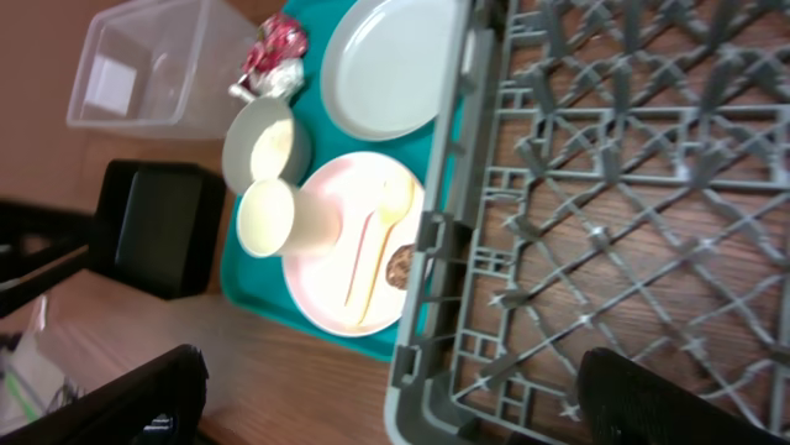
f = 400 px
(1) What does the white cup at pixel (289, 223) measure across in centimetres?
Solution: 6.8 cm
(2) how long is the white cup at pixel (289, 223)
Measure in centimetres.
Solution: 10.4 cm
